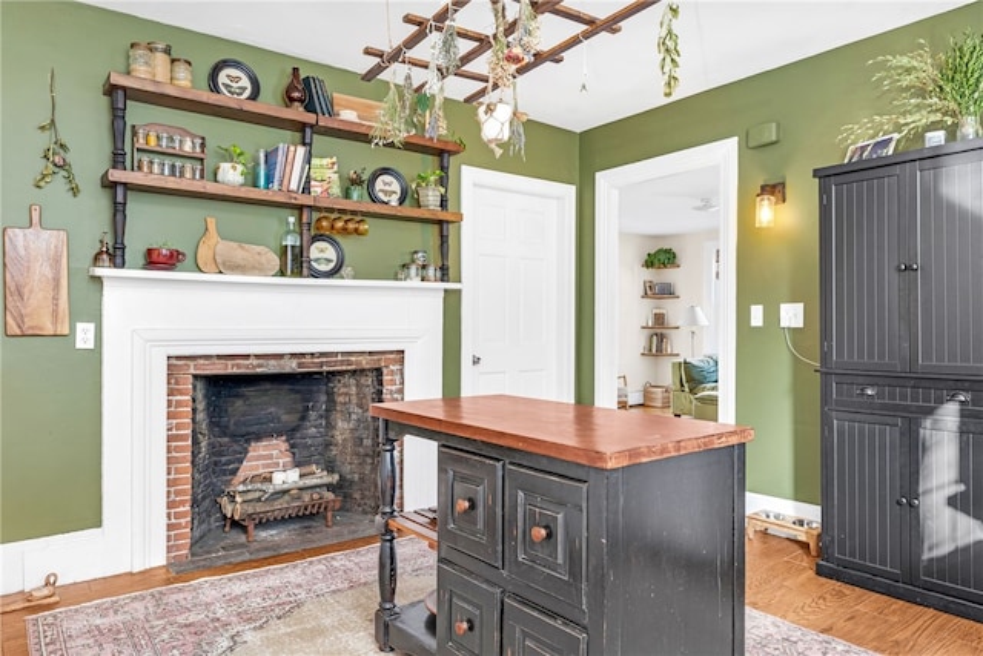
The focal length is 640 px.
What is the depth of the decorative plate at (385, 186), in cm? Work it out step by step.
Edge pixels: (367, 186), (409, 186)
Physical size ~ 25.6 cm
Size in the image = 409 - 367 = 42 px
Depth = focal length * physical size / size in the image = 640 * 25.6 / 42 = 390.1 cm
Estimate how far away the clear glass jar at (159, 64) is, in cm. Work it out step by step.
Edge pixels: (159, 42), (160, 82)
Physical size ~ 19.3 cm
Size in the image = sqrt((160 - 159)**2 + (82 - 42)**2) = 40 px
Depth = focal length * physical size / size in the image = 640 * 19.3 / 40 = 308.8 cm
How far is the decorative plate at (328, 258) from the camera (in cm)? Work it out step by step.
Edge pixels: (326, 234), (326, 278)
Physical size ~ 24.8 cm
Size in the image = 278 - 234 = 44 px
Depth = focal length * physical size / size in the image = 640 * 24.8 / 44 = 360.7 cm
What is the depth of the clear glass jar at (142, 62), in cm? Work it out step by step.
Edge pixels: (140, 42), (140, 77)
Physical size ~ 17.0 cm
Size in the image = 77 - 42 = 35 px
Depth = focal length * physical size / size in the image = 640 * 17.0 / 35 = 310.9 cm
